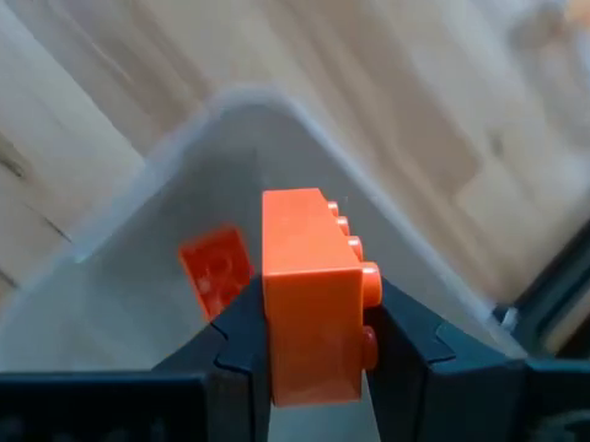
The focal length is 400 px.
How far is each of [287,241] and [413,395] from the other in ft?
0.14

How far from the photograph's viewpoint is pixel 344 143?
0.24 m

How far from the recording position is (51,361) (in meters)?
0.20

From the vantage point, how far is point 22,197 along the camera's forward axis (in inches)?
7.65

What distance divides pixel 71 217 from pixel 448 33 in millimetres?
255

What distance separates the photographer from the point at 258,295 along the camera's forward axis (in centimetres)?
9.1

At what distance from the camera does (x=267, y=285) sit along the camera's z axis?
7.8cm

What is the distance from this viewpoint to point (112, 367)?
0.692 ft

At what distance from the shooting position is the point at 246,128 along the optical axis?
0.23 meters

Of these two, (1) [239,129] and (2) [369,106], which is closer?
(1) [239,129]

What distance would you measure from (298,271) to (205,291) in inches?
4.71

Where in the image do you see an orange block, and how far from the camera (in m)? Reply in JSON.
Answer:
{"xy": [309, 295], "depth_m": 0.079}

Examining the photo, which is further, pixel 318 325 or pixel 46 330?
pixel 46 330

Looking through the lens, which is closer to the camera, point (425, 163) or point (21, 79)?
point (21, 79)

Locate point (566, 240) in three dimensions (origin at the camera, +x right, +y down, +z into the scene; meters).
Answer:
(0.197, 0.014, 0.297)

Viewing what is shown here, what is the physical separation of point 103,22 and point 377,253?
0.663ft

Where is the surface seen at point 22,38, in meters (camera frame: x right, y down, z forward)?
(-0.136, -0.091, 0.191)

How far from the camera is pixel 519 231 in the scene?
0.933 feet

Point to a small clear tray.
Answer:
(98, 289)
